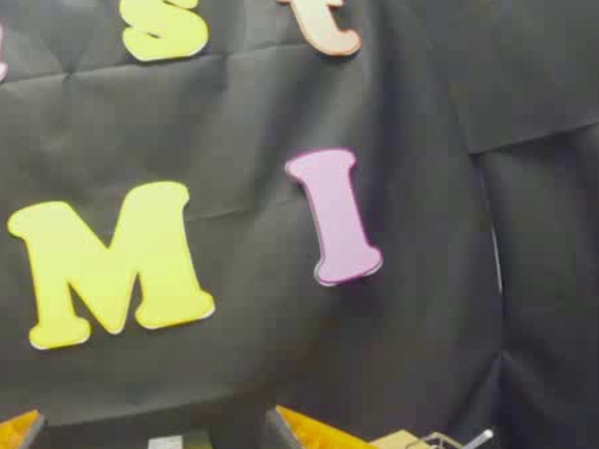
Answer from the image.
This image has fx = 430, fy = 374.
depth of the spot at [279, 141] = 879 mm.
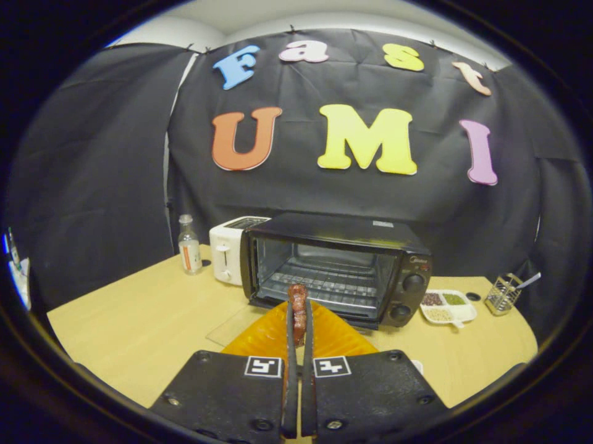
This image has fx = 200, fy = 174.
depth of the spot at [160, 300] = 354 mm.
